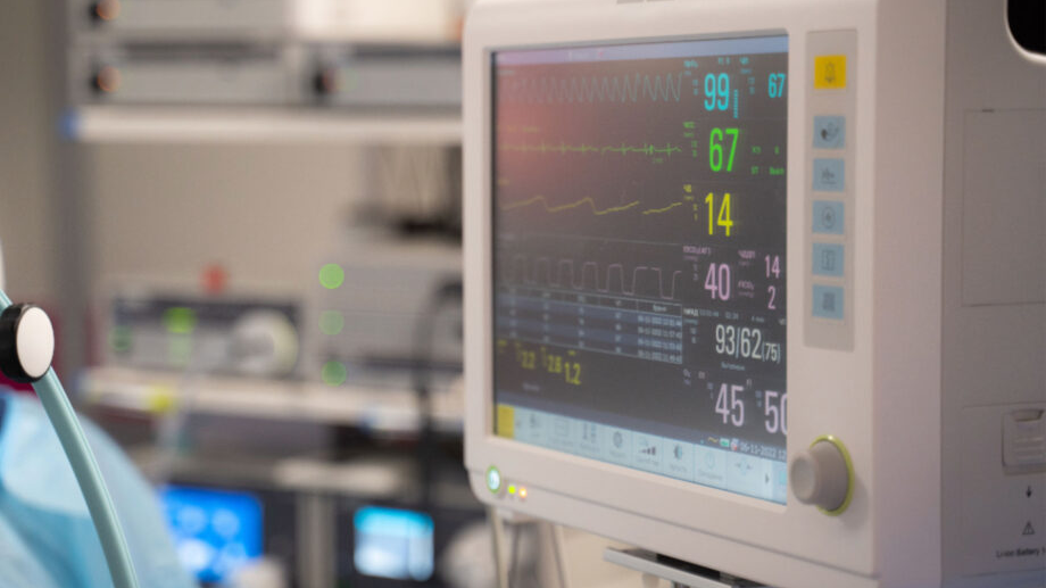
* **distance camera to the spot at pixel (530,280) (millimeters):** 1032
* **distance camera to the monitor screen at (646,255) (millimeters):** 982
* **distance camera to the device front panel at (670,270) (millimeters):** 972
* **distance camera to the background medical equipment at (265,2) (millimeters):** 2037
